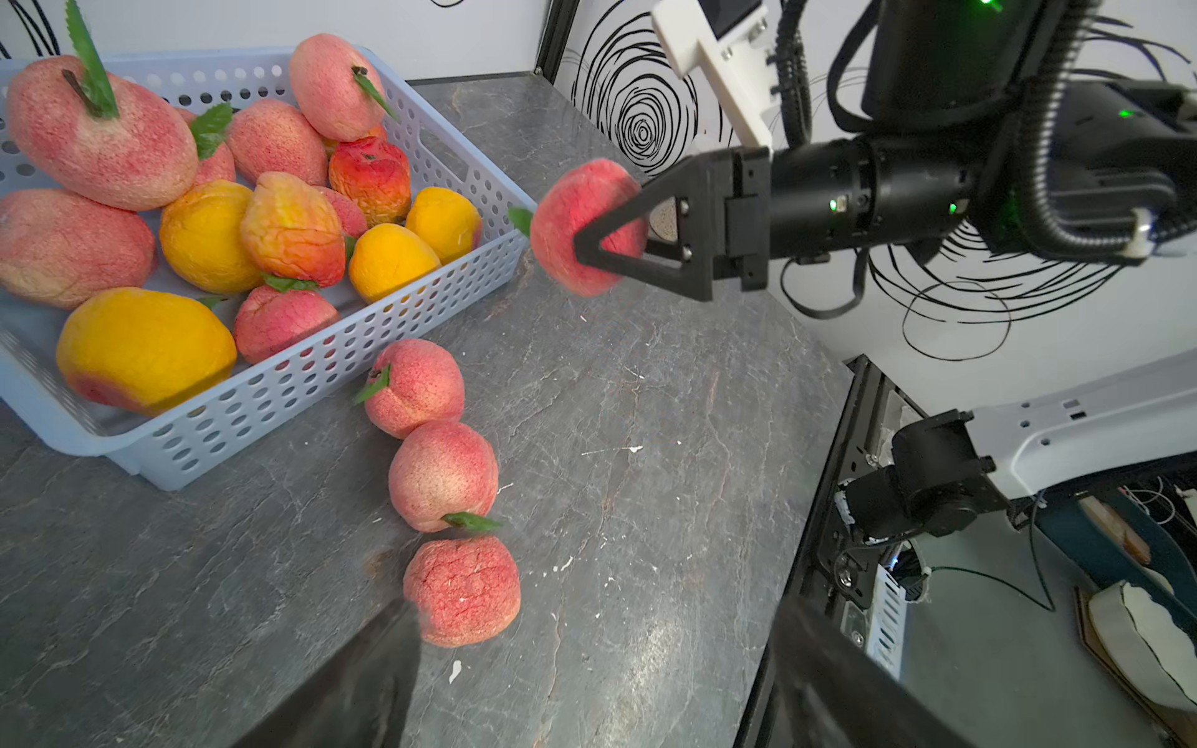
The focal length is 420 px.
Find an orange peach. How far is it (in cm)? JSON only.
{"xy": [293, 240], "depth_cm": 26.8}
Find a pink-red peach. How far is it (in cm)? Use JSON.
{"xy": [442, 465], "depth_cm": 25.5}
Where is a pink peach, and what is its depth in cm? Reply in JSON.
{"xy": [280, 318], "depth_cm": 26.9}
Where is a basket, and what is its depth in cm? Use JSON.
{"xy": [168, 447], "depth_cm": 21.9}
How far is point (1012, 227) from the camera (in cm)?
20.3
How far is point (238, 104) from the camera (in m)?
0.359
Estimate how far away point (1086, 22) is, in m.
0.162
